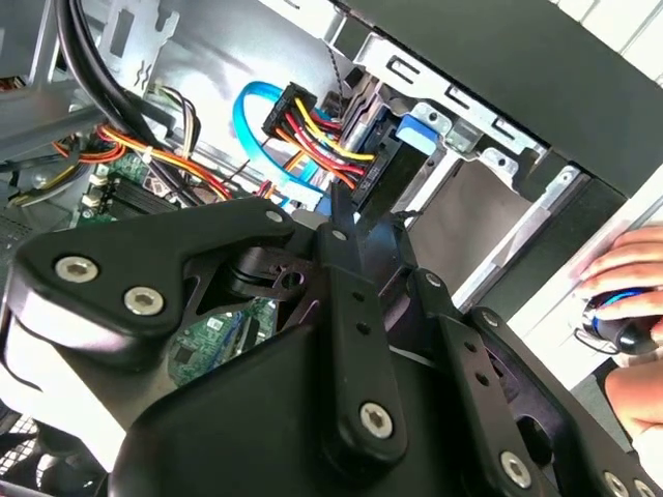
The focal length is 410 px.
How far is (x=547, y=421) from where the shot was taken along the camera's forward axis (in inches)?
3.67

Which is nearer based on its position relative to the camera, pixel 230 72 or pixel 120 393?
pixel 120 393

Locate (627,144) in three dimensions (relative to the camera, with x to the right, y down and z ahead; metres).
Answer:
(0.111, -0.038, 0.152)

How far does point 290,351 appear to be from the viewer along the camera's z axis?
0.08 meters

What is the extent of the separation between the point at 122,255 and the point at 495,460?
0.07m

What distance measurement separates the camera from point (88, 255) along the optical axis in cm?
7.0

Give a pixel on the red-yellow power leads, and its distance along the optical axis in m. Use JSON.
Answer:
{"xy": [310, 128], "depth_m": 0.169}

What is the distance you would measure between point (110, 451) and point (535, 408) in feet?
0.30

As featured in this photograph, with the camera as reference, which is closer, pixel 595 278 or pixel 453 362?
pixel 453 362

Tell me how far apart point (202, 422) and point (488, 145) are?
0.512 ft

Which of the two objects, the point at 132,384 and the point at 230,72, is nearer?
the point at 132,384

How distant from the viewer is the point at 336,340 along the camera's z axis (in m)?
0.08

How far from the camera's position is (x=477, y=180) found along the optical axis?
273mm

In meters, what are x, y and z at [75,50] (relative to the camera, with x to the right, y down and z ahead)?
(-0.116, -0.089, 0.184)

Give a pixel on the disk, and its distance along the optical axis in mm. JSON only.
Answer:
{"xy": [413, 138], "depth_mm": 166}

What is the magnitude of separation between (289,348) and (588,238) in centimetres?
14.8

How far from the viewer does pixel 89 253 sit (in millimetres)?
71

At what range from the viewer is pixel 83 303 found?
0.203 feet

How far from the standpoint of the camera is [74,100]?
0.26 meters
